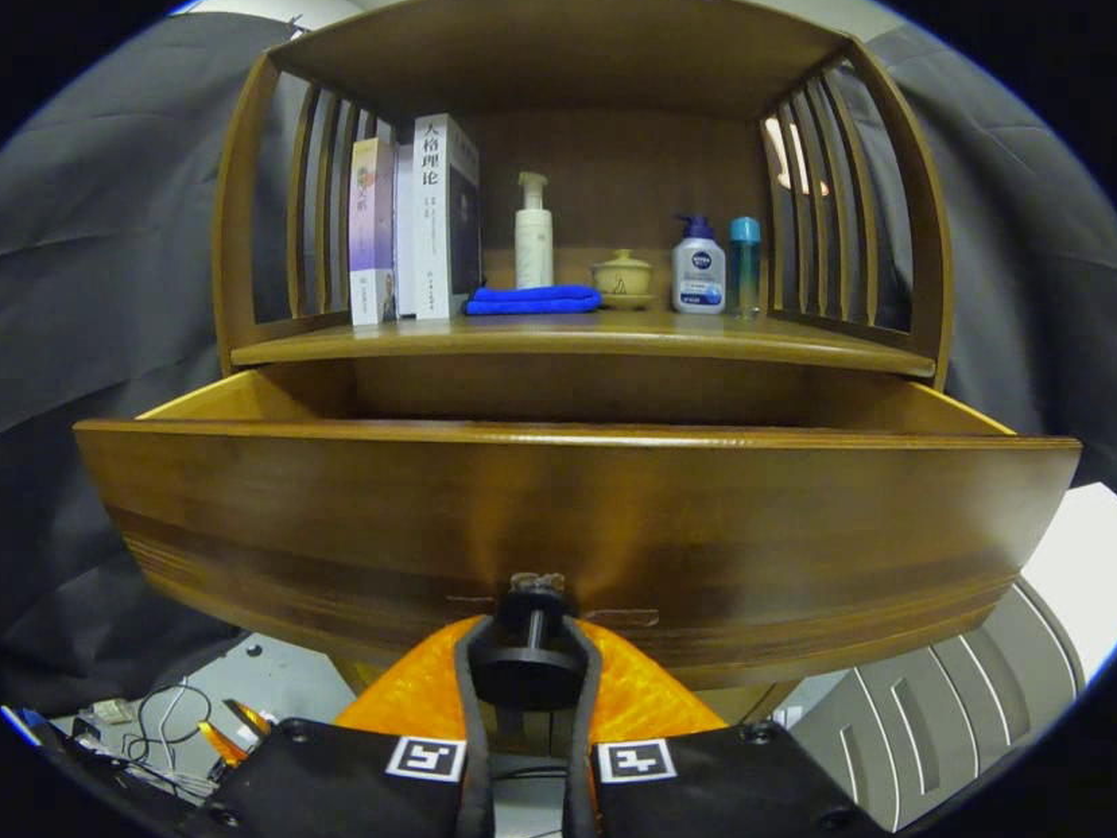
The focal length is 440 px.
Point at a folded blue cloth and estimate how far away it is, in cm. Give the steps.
Location: (534, 302)
Edges: (467, 302), (601, 299)
Size in pixels = sqrt((601 - 467)^2 + (302 - 299)^2) = 134 px
Actual size ≈ 13.3 cm
Depth = focal length * actual size / size in pixels = 440 * 13.3 / 134 = 43.7 cm
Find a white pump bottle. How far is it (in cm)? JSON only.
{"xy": [534, 232], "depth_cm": 43.7}
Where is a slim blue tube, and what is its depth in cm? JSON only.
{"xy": [744, 266], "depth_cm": 43.3}
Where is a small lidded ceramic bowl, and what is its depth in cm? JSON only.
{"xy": [623, 276], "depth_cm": 45.4}
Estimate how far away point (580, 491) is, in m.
0.132
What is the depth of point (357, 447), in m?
0.132
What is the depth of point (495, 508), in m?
0.138
